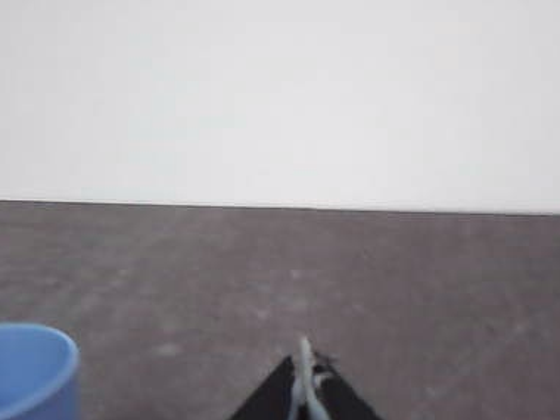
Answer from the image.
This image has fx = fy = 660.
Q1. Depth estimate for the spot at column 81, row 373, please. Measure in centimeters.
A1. 47.5 cm

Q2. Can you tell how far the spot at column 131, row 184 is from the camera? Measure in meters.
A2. 0.805 m

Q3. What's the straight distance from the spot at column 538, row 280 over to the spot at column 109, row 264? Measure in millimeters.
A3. 403 mm

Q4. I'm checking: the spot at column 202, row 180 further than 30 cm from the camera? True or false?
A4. True

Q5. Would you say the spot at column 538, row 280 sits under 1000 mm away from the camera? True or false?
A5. True

